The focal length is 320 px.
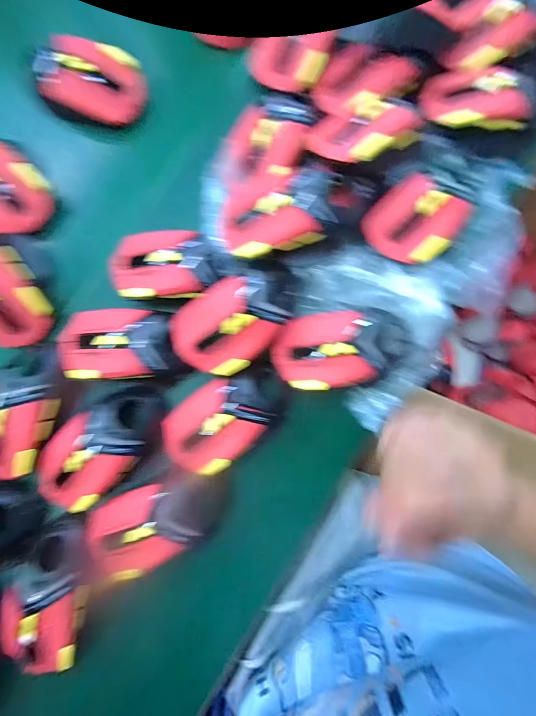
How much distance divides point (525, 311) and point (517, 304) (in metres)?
0.017

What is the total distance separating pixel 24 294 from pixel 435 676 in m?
0.412

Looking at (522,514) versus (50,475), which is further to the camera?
(50,475)

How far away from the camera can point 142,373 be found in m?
0.275

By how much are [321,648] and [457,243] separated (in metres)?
0.384

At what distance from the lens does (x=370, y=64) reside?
29.6cm

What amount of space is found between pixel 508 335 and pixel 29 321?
0.737 m

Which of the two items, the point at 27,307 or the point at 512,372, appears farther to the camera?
the point at 512,372

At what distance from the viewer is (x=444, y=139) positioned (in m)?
0.312

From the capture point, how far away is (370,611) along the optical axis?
11.68 inches

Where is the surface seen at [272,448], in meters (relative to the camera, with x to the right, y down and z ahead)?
(0.004, 0.086, 0.303)

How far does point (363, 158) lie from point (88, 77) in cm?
27.3

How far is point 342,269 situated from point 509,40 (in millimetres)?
272

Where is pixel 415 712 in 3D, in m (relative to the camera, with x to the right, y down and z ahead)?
(0.086, 0.205, 0.186)

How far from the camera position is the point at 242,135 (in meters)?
0.278

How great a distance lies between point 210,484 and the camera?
289 millimetres

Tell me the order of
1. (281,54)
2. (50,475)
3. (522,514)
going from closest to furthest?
(522,514) < (50,475) < (281,54)

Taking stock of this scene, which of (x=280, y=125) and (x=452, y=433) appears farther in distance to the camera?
(x=280, y=125)

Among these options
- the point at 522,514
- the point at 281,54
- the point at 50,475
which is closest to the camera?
the point at 522,514

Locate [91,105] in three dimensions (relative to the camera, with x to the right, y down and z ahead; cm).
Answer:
(-17.1, -24.5, 31.2)

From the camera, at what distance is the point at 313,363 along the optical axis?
282mm

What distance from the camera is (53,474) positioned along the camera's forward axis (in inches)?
10.73

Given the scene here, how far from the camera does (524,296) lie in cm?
57.8
